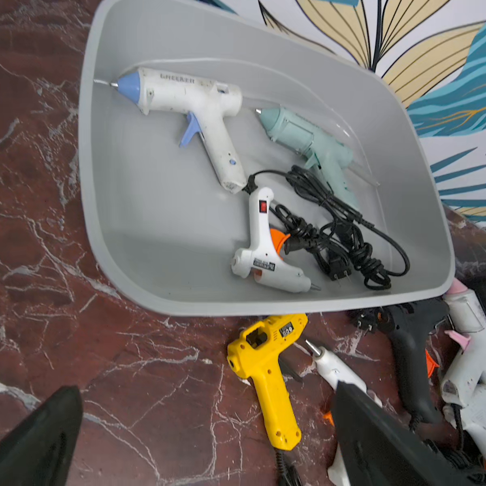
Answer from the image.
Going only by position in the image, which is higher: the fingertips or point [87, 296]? point [87, 296]
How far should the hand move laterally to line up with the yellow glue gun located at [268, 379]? right by 6.5 centimeters
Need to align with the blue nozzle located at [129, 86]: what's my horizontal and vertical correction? left by 8.9 centimeters, up by 9.6 centimeters
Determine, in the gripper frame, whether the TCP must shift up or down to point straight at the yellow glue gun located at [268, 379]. down
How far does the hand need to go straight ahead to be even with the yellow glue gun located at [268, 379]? 13.2 centimeters
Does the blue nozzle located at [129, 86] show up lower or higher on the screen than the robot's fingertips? higher
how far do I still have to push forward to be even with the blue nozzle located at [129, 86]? 29.1 centimeters
